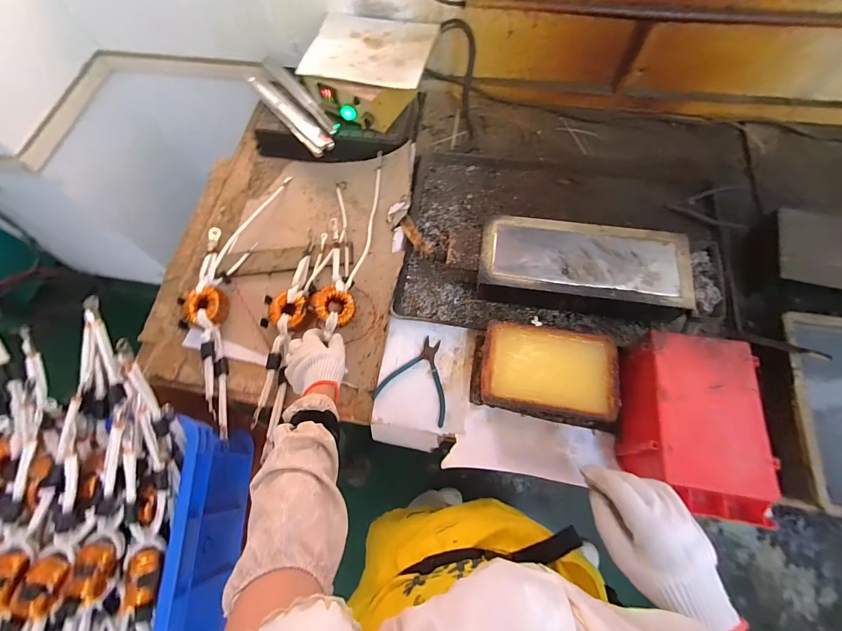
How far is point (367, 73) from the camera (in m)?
0.758
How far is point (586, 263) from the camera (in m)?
0.606
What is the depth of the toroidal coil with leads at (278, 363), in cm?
70.0
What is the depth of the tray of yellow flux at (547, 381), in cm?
59.7
